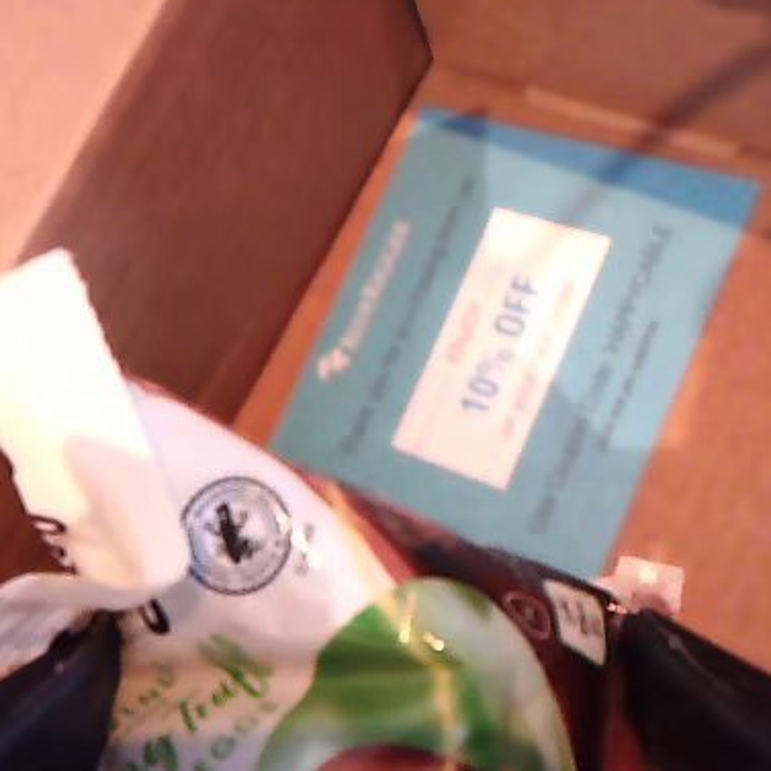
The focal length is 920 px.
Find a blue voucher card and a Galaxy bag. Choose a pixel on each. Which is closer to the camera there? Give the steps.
Blue voucher card: at (530, 352), depth ≈ 15.6 cm
Galaxy bag: at (283, 763), depth ≈ 10.3 cm
Compare the depths: 10.3 < 15.6
Closer to the camera: Galaxy bag
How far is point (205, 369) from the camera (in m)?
0.163
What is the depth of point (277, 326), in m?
0.173
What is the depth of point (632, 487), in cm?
14.6
